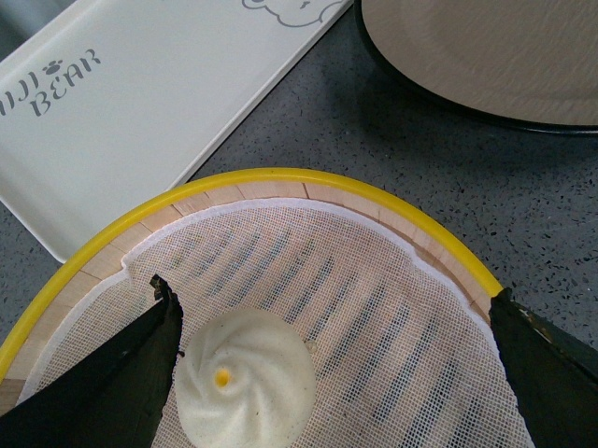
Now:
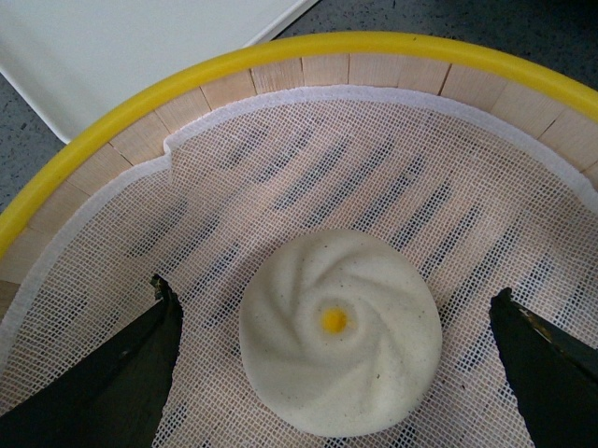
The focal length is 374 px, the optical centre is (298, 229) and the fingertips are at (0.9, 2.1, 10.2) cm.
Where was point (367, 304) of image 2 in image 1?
[244, 364]
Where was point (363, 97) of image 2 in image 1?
[259, 205]
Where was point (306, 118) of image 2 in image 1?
[224, 224]
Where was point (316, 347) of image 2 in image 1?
[212, 398]
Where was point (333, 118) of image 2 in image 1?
[242, 221]
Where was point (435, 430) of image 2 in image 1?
out of view
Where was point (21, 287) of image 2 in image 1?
[27, 382]
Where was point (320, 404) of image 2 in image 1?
[221, 438]
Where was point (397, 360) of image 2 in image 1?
[268, 400]
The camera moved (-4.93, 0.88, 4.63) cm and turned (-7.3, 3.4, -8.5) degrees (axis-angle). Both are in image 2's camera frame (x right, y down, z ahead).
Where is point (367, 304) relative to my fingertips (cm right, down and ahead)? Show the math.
Match in image 1: (244, 364)
Lens distortion: small
Without the rotation = (244, 364) rotated by (7.3, -3.4, 8.5) degrees = (208, 303)
Disparity in x = 208 - 367 = -159 px
Pixels from centre = 208 - 298 = -90 px
Depth = (focal length * move right - pixels from centre * move ahead) / disparity = (374 * (-4.93) - (-90) * 4.63) / (-159) = (-1843.82 - (-416.7)) / (-159) = -1427.12 / (-159) = 9.0 cm
Right of the camera = (x - centre x) * depth / focal length = (367 - 298) * 9.0 / 374 = 1.7 cm
Down from the camera = (y - centre y) * depth / focal length = (304 - 229) * 9.0 / 374 = 1.8 cm
Offset = (right, down, depth) - fingertips = (1.7, 1.8, 9.0) - (0.9, 2.1, 10.2) = (0.8, -0.3, -1.2) cm
Would closing now pinch that exact spot? yes
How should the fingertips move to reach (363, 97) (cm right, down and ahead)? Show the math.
Match in image 1: (259, 205)
Lens distortion: small
Without the rotation = (259, 205) rotated by (7.3, -3.4, 8.5) degrees = (243, 149)
Disparity in x = 243 - 363 = -120 px
Pixels from centre = 243 - 298 = -55 px
Depth = (focal length * move right - pixels from centre * move ahead) / disparity = (374 * (-4.93) - (-55) * 4.63) / (-120) = (-1843.82 - (-254.65)) / (-120) = -1589.17 / (-120) = 13.2 cm
Right of the camera = (x - centre x) * depth / focal length = (363 - 298) * 13.2 / 374 = 2.3 cm
Down from the camera = (y - centre y) * depth / focal length = (97 - 229) * 13.2 / 374 = -4.7 cm
Offset = (right, down, depth) - fingertips = (2.3, -4.7, 13.2) - (0.9, 2.1, 10.2) = (1.4, -6.8, 3.0) cm
Would closing now pinch that exact spot? no
